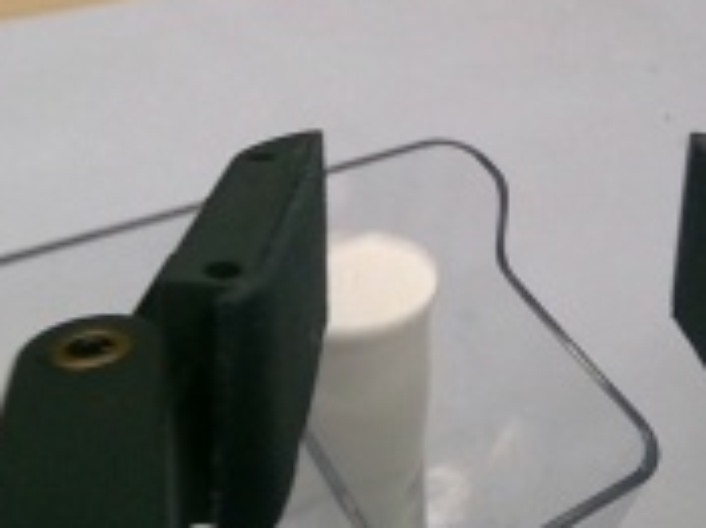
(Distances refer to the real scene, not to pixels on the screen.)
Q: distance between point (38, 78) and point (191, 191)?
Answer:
approximately 7.8cm
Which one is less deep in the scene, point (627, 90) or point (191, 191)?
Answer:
point (191, 191)
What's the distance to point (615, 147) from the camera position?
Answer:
approximately 32.2cm
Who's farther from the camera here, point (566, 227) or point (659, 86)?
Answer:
point (659, 86)
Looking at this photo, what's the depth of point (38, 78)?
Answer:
approximately 31.1cm
